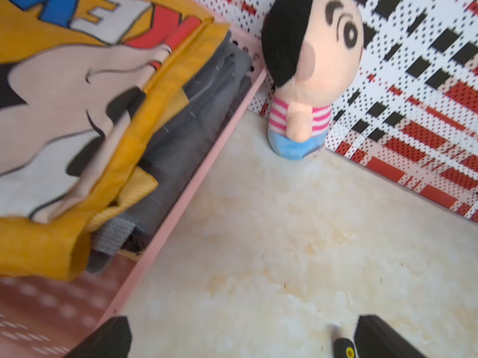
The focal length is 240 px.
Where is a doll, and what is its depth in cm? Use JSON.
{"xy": [312, 27], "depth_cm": 20.7}
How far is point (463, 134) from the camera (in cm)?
36.2
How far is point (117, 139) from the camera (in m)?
0.155
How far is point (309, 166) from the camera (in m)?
0.348
